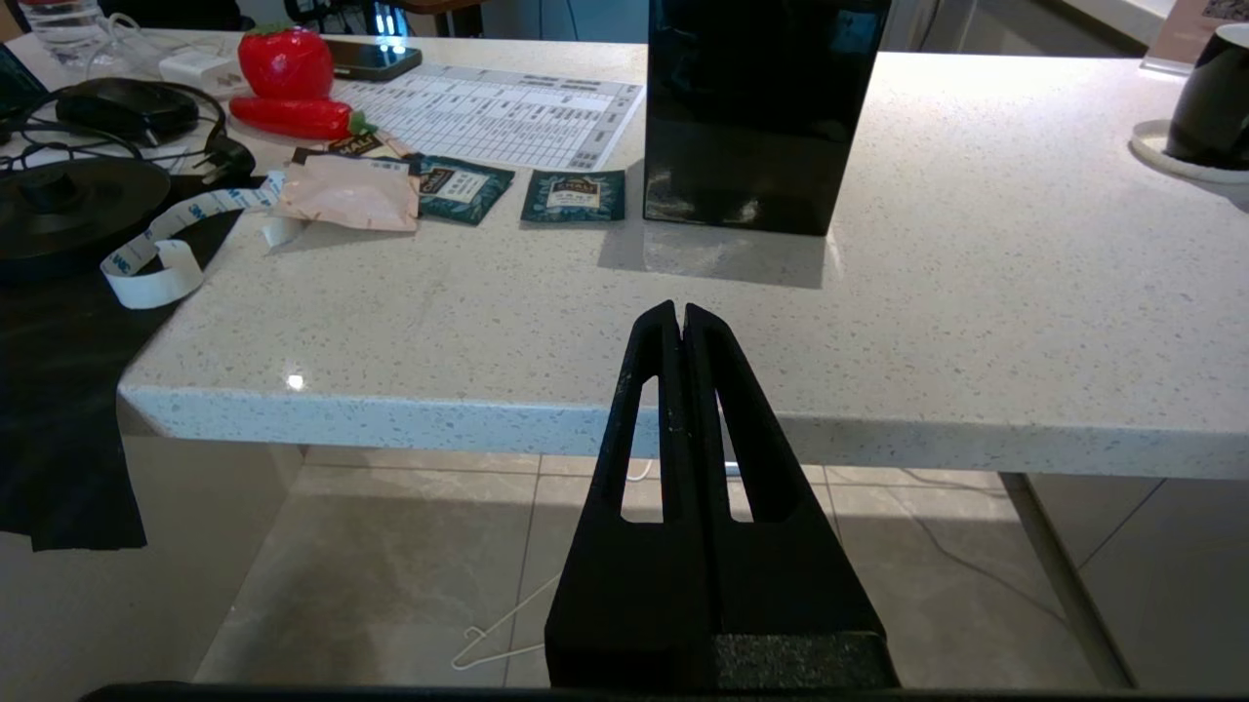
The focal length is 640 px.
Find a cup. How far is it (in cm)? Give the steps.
Pixel: (1207, 142)
Endpoints: (1207, 43), (1207, 166)
Size in the image = 166 - 43 = 123 px
Real size: about 9.8 cm
Depth = focal length * real size / size in the image = 640 * 9.8 / 123 = 51.0 cm
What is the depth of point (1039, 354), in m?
0.369
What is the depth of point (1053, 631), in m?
1.171
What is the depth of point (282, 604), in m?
1.226
